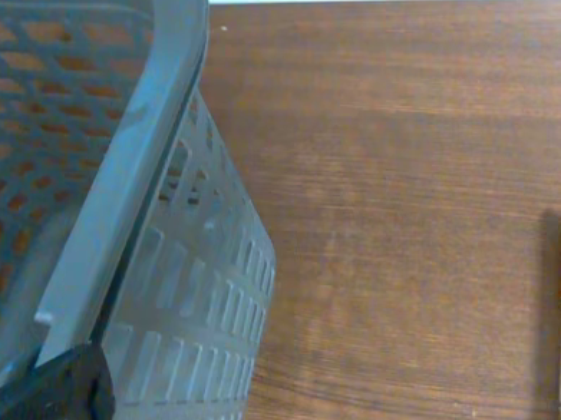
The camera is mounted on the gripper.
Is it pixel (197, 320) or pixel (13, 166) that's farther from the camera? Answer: Pixel (13, 166).
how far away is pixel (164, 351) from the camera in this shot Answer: Roughly 0.205 m.
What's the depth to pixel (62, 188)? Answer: Roughly 0.461 m.
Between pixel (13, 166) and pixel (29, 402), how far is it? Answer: Roughly 0.396 m.
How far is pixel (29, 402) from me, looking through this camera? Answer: Roughly 0.079 m.
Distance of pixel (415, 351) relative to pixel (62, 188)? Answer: Roughly 0.349 m.
